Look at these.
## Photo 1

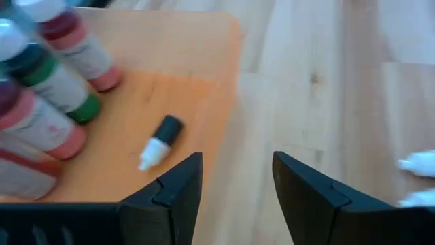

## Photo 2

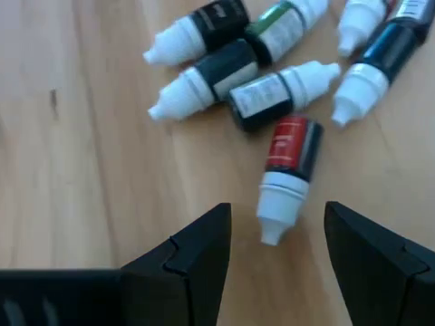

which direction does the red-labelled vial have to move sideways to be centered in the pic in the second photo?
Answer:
left
